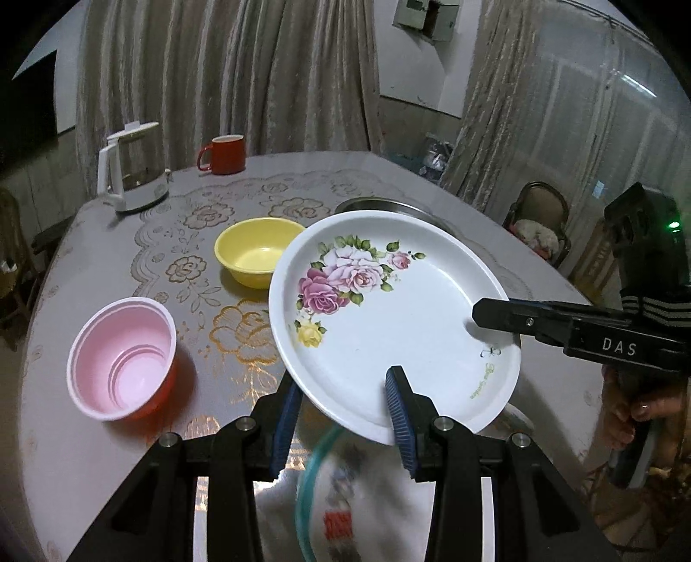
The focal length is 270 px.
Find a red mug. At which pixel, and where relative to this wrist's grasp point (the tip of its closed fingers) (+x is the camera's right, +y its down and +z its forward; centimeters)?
[224, 153], offset (-27.5, -37.8, 37.3)

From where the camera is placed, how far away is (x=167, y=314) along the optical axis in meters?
0.182

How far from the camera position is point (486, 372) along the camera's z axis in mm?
137

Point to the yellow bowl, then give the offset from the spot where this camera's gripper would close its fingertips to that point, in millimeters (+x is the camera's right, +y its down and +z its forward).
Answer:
[254,250], offset (-117, -101, 202)

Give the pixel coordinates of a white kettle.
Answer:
(129, 169)

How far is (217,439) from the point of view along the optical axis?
0.219 feet

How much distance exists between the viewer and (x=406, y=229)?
0.601 feet

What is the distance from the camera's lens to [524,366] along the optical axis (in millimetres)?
270

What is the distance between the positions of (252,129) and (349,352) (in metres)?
1.824

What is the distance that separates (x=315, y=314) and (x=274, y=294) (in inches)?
1.10

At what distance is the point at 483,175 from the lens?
6.623ft

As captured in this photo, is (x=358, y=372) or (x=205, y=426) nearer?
(x=358, y=372)

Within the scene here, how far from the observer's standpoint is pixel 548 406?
0.230 m

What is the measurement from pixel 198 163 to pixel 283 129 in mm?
1334

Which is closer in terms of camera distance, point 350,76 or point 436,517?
point 436,517

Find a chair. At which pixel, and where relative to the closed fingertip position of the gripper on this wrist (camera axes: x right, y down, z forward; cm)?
(539, 221), offset (154.6, -66.7, 146.7)

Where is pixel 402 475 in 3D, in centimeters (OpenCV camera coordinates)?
(4.2, 12.5, 15.8)

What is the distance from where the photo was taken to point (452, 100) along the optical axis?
2001 millimetres

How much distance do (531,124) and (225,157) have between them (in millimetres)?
2473

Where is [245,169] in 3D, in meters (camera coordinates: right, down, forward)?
(-0.247, -0.333, 0.576)

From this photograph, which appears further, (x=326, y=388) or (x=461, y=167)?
(x=461, y=167)

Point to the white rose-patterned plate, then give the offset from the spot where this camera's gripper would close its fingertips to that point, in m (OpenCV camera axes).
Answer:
[389, 319], offset (0.028, -0.024, 0.027)
